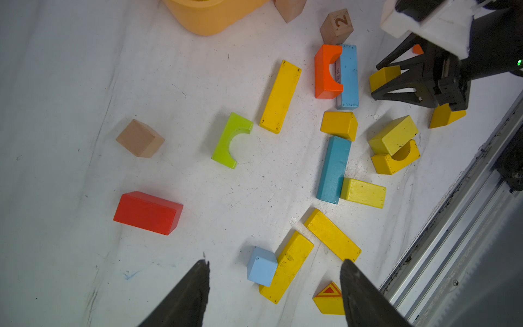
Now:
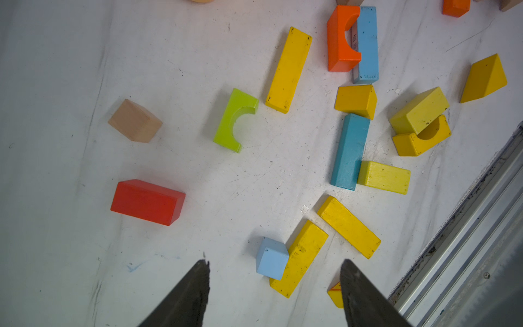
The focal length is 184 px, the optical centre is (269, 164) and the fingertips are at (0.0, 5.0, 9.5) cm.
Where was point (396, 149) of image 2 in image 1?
[375, 168]
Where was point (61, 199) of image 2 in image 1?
[64, 209]
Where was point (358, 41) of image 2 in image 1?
[340, 74]
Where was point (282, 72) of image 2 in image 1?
[275, 98]
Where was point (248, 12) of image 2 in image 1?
[245, 45]
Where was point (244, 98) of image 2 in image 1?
[241, 121]
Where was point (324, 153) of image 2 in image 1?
[311, 170]
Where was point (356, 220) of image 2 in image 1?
[339, 231]
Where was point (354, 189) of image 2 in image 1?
[337, 203]
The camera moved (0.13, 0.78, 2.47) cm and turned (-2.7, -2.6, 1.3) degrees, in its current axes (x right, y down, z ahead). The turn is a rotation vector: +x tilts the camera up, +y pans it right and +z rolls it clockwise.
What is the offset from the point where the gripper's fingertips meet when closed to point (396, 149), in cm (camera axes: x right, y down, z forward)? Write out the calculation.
Match in image 1: (375, 168)
Lens distortion: small
Corrected for the turn = (375, 168) rotated by (2.7, 2.6, -1.3) degrees = (386, 157)
Disparity in x = 386 - 396 = -10 px
Pixels from centre = 386 - 269 = 117 px
Depth = (focal length * move right - pixels from centre * move ahead) / disparity = (184 * 0.13 - 117 * 2.47) / (-10) = (23.92 - 288.99) / (-10) = -265.07 / (-10) = 26.5 cm
Right of the camera: about 18.3 cm
Down from the camera: about -2.0 cm
From the fingertips = (right, down, depth) - fingertips = (18.3, -2.0, 26.5) - (0.0, 5.0, 9.5) = (18.3, -7.0, 17.0) cm
Between the fingers? no
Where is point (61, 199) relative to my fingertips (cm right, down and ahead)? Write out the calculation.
Match in image 1: (64, 209)
Lens distortion: small
Corrected for the turn = (64, 209) rotated by (2.7, 2.6, -1.3) degrees = (85, 202)
Disparity in x = 85 - 61 = 24 px
Pixels from centre = 85 - 269 = -184 px
Depth = (focal length * move right - pixels from centre * move ahead) / disparity = (184 * 0.13 - (-184) * 2.47) / 24 = (23.92 - (-454.48)) / 24 = 478.4 / 24 = 19.9 cm
Right of the camera: about -22.7 cm
Down from the camera: about 3.6 cm
From the fingertips = (right, down, depth) - fingertips = (-22.7, 3.6, 19.9) - (0.0, 5.0, 9.5) = (-22.7, -1.4, 10.4) cm
Between the fingers? no
